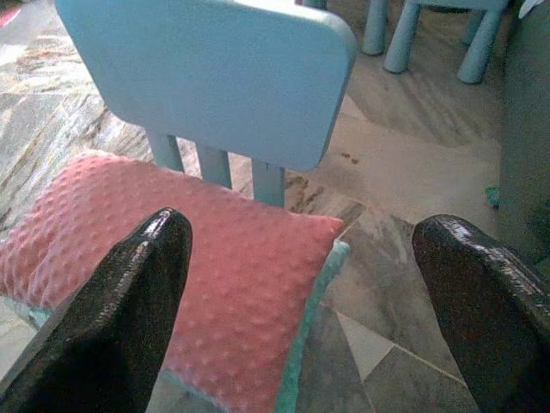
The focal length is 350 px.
Q: Can you tell me whether the surface at (136, 257) or the surface at (307, 79) is closer to the camera? Use a full sentence.
A: Checking the surface at (136, 257) against the surface at (307, 79), the one with less depth is the surface at (136, 257).
Q: From the camera's point of view, is the surface at (342, 329) more than 100 cm away? (yes/no)
A: no
Q: What's the distance to the surface at (350, 285) from the camera position? Use a full sentence.
A: Along the camera's viewing axis, the surface at (350, 285) is 83.0 cm out.
Q: How far is the surface at (277, 247) from where the picture was taken? Use a full sentence.
A: In camera coordinates, the surface at (277, 247) has a depth of 37.6 cm.
Q: How far back from the lens is the surface at (329, 390)? Use a full sentence.
A: The surface at (329, 390) appears at a camera distance of 70.8 cm.
